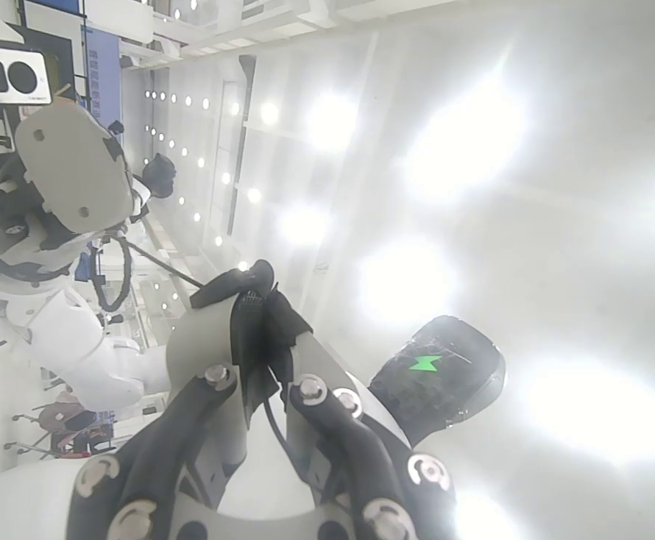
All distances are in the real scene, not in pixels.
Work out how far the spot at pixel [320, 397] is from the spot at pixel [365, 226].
4.32 meters

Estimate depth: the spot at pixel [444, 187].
3.70 meters

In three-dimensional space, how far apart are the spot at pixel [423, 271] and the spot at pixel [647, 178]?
1.68 meters

